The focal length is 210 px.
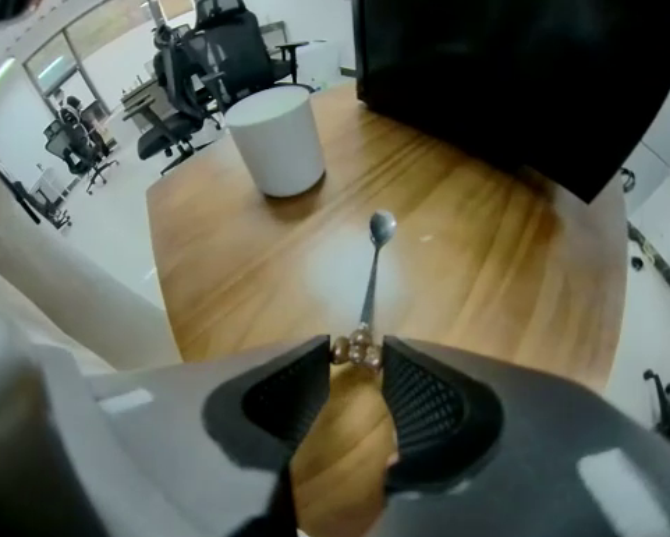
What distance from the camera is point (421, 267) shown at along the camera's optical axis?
16.6cm

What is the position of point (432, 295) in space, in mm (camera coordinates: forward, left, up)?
(155, -76, -22)

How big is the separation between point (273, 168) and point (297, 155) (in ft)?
0.084

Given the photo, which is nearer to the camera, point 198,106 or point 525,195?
point 525,195

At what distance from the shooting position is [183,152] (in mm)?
1389

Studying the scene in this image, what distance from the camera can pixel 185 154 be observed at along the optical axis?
1.400m

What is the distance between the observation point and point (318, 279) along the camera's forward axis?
0.176 m

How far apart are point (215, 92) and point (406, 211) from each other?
4.260 feet

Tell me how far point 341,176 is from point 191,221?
0.194 metres

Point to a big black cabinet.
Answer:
[520, 14]

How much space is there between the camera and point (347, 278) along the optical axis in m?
0.172

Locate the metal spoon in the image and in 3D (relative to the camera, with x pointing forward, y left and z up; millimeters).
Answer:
[383,228], at (186, -45, 37)

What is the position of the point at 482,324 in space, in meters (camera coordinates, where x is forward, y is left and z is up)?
(0.138, -0.111, -0.046)

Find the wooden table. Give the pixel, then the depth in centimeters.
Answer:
(506, 250), 15.7 centimeters

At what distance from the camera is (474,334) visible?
136 millimetres

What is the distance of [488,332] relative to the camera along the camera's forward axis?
134mm

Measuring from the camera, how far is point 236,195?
0.238 m

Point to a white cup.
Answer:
(276, 140)

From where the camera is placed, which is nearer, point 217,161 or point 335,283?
point 335,283

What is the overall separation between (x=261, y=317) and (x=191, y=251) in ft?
0.396

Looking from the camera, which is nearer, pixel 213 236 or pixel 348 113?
pixel 213 236
